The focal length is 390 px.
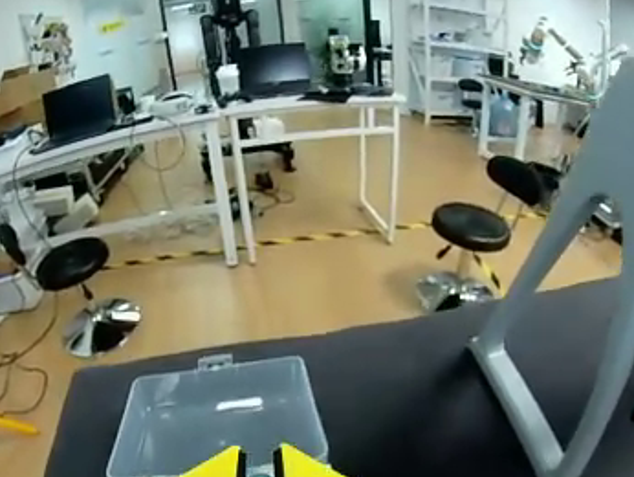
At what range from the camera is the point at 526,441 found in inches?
9.43

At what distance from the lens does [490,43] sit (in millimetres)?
4044

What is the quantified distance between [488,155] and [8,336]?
12.184ft

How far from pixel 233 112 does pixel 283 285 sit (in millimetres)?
767

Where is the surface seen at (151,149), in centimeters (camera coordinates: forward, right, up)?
(375.9, -168.9, 98.5)

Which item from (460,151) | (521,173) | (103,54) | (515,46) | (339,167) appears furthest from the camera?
(103,54)

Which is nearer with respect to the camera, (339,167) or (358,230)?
(358,230)

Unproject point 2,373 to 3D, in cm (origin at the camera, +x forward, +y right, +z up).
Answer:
(120.1, -134.9, -53.7)

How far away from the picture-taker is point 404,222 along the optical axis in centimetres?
217.5

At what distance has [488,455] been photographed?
9.48 inches

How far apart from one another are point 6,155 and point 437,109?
416.9cm

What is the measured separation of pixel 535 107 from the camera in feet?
14.693

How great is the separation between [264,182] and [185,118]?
50.30 inches

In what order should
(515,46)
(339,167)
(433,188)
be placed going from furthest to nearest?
(515,46) > (339,167) > (433,188)

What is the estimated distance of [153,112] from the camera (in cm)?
144.4

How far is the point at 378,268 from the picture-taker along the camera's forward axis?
1.795 meters

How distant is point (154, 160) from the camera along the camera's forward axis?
346.6 centimetres

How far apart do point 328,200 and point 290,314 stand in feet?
3.552

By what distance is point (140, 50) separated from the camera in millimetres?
4590

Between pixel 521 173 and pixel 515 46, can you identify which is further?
pixel 515 46

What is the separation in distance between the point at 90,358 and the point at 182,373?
4.480ft

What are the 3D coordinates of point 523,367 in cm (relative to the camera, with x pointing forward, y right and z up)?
(31.4, 19.7, -11.0)

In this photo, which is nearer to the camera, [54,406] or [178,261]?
[54,406]
